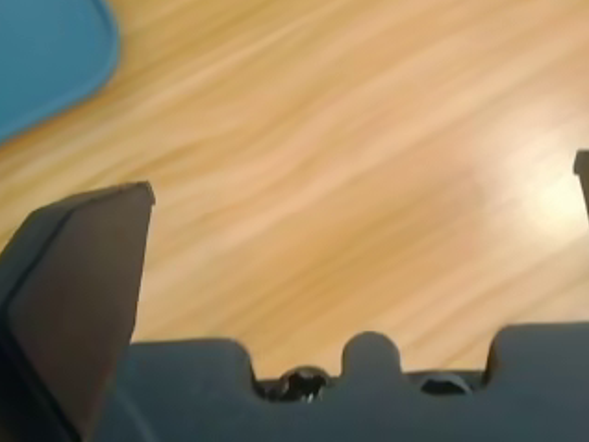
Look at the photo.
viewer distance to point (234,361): 57 millimetres.
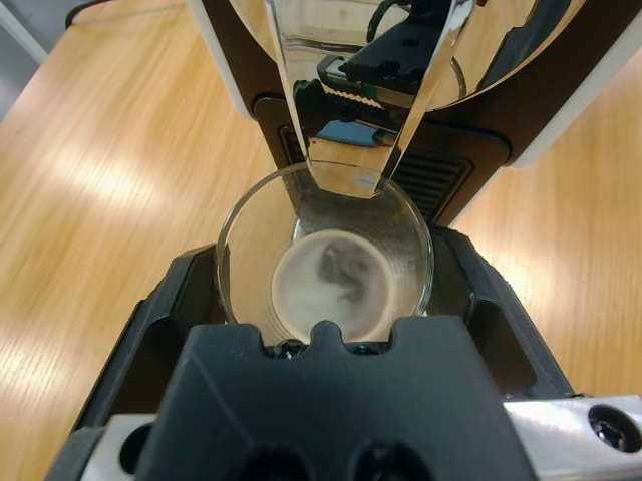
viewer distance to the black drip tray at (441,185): 113 millimetres.
